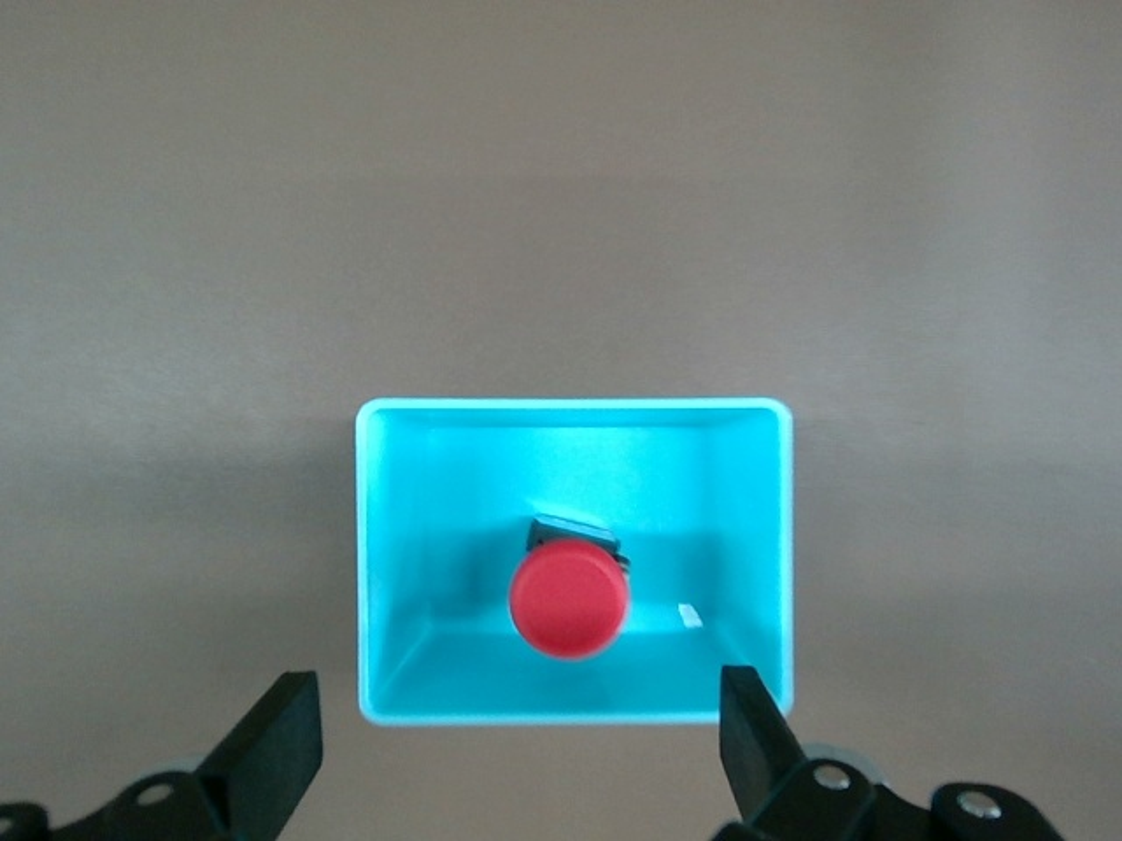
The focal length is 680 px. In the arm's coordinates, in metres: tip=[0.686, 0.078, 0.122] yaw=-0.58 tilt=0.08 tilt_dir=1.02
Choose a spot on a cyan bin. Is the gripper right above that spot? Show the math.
Cyan bin: at (572, 414)
Going straight down, the gripper lands at: (535, 621)
Gap right in the picture: about 0.014 m
Gap up in the picture: about 0.066 m
Picture right, in the arm's axes = (cos(yaw), sin(yaw)) = (cos(-0.58), sin(-0.58)) = (0.836, -0.548)
Picture up, in the arm's axes = (-sin(yaw), cos(yaw)) = (0.548, 0.836)
Move = gap right * picture right + gap up * picture up = 0.014 * (0.836, -0.548) + 0.066 * (0.548, 0.836) = (0.048, 0.048) m
New position = tip + move = (0.686, 0.078) + (0.048, 0.048) = (0.734, 0.126) m
Length of the move = sqrt(0.048^2 + 0.048^2) = 0.068 m
Lined up (within 0.02 m)? 0.068 >= 0.02, so no
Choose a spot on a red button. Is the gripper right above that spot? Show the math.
Red button: at (572, 600)
Going straight down, the gripper lands at: (535, 621)
Gap right in the picture: about 0.012 m
Gap up in the picture: about 0.007 m
Picture right, in the arm's axes = (cos(yaw), sin(yaw)) = (cos(-0.58), sin(-0.58)) = (0.836, -0.548)
Picture up, in the arm's axes = (-sin(yaw), cos(yaw)) = (0.548, 0.836)
Move = gap right * picture right + gap up * picture up = 0.012 * (0.836, -0.548) + 0.007 * (0.548, 0.836) = (0.014, -0.001) m
New position = tip + move = (0.686, 0.078) + (0.014, -0.001) = (0.700, 0.077) m
Length of the move = sqrt(0.014^2 + (-0.001)^2) = 0.014 m
Lined up (within 0.02 m)? 0.014 < 0.02, so yes
